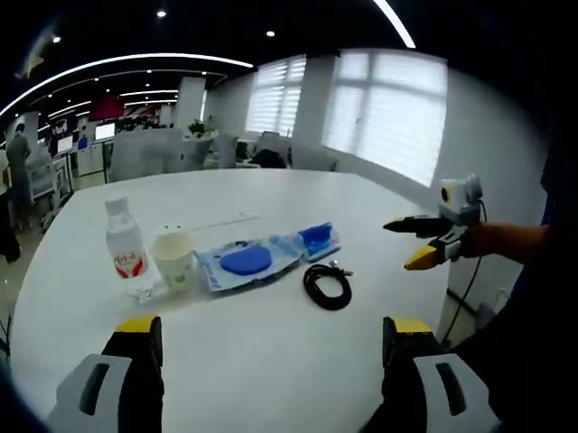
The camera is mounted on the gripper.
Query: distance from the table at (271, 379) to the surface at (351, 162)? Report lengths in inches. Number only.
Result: 100.5
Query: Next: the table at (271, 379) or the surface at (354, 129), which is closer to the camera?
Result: table at (271, 379)
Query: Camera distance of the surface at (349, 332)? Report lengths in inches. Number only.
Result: 11.0
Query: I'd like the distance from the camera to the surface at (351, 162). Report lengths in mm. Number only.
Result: 2323
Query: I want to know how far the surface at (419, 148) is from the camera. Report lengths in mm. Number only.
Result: 1568
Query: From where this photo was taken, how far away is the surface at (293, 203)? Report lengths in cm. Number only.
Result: 69.1
